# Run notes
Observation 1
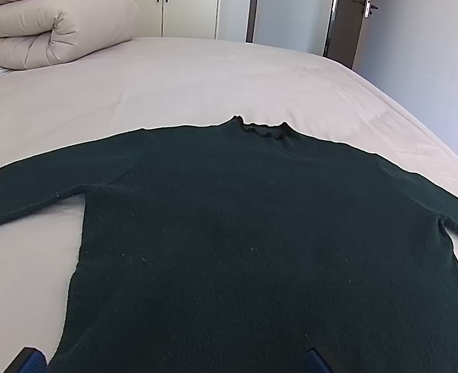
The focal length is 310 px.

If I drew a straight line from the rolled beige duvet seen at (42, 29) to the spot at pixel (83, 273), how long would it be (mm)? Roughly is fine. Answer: 1151 mm.
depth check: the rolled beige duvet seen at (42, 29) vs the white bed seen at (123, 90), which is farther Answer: The rolled beige duvet.
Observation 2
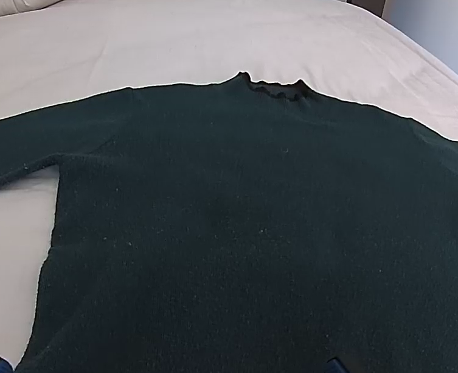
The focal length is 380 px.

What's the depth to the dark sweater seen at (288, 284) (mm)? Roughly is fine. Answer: 262 mm.
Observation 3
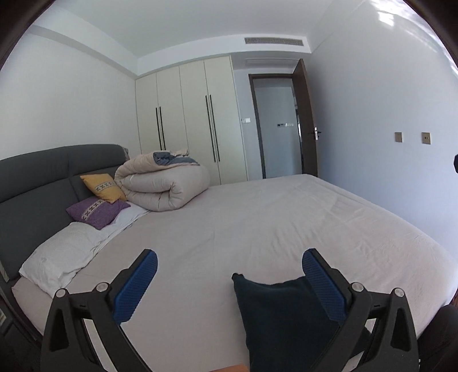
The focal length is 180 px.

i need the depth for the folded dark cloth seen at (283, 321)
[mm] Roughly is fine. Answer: 278 mm.
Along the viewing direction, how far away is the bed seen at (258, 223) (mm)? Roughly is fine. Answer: 847 mm.
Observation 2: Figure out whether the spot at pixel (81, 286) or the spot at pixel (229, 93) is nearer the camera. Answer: The spot at pixel (81, 286).
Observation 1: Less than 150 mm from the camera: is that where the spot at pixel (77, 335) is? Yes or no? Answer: No.
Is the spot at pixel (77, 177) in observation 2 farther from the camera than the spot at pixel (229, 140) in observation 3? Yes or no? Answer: No.
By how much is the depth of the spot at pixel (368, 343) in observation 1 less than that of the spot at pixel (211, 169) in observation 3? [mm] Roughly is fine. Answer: 2536 mm.
